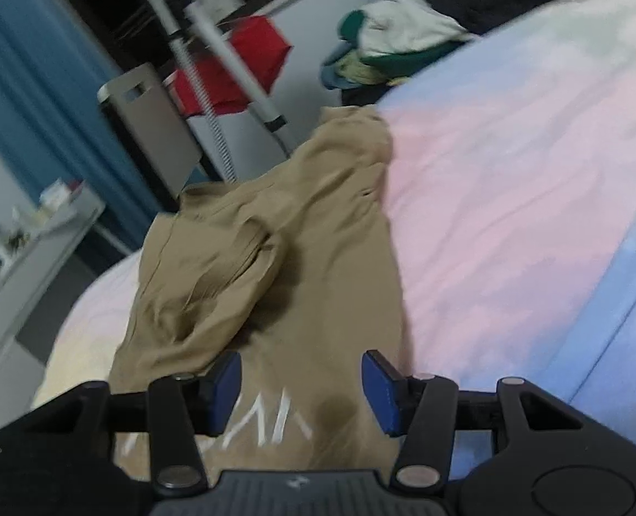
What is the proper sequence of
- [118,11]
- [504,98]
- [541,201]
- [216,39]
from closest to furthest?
[541,201] < [504,98] < [216,39] < [118,11]

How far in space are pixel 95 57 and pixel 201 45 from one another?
0.85 m

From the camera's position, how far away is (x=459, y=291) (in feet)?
0.79

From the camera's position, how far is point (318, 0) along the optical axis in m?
1.30

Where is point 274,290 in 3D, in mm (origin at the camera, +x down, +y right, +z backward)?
(26, -35, -322)

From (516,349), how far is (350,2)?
1467 mm

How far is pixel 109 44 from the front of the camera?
1.54 m

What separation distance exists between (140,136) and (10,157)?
61.47 inches

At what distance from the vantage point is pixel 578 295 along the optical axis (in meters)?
0.19

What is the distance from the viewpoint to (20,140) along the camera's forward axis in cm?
168.4

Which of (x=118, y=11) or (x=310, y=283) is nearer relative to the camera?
(x=310, y=283)

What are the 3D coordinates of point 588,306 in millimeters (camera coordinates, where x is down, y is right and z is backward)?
(24, 141, -179)

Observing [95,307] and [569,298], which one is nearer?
[569,298]

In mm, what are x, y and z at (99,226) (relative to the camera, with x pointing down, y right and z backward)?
(-163, -1098, -1847)

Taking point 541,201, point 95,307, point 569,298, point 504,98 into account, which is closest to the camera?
point 569,298

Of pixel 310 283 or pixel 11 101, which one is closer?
pixel 310 283

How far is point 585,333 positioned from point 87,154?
6.753 ft

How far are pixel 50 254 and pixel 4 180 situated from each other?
839mm

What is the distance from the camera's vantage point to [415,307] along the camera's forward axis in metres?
0.25

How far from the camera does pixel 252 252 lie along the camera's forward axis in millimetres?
334

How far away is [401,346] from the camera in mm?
238

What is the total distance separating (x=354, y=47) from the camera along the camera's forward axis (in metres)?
1.14

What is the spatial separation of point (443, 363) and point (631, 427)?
11.0cm
